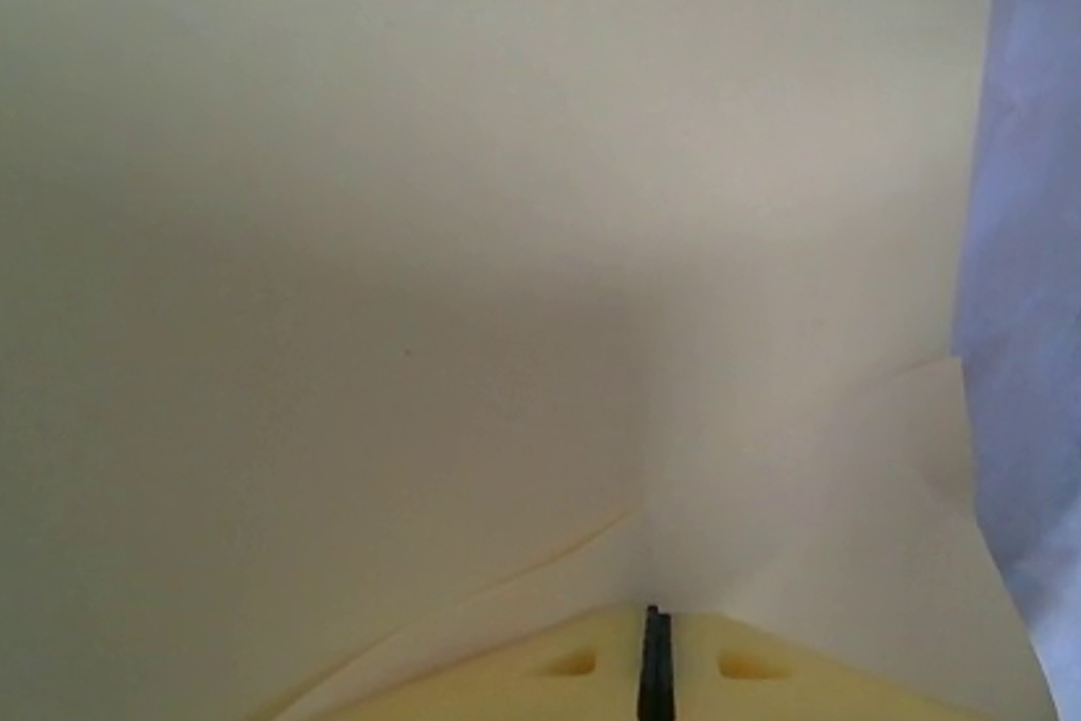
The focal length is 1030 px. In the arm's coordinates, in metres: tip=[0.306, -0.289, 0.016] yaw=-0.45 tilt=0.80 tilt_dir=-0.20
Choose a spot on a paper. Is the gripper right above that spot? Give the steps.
Paper: pixel (403, 82)
Where the gripper would land: (637, 646)
Gap right in the image: about -0.021 m
Gap up in the image: about 0.053 m
Image right, in the arm's axes = (cos(yaw), sin(yaw)) = (cos(-0.45), sin(-0.45)) = (0.900, -0.435)
Image up, in the arm's axes = (-sin(yaw), cos(yaw)) = (0.435, 0.900)
Move = gap right * image right + gap up * image up = -0.021 * (0.900, -0.435) + 0.053 * (0.435, 0.900) = (0.004, 0.057) m
Target = tip + move = (0.306, -0.289) + (0.004, 0.057) = (0.310, -0.232) m
Distance to move = sqrt(0.004^2 + 0.057^2) = 0.057 m
Lined up (within 0.02 m)? 0.057 >= 0.02, so no
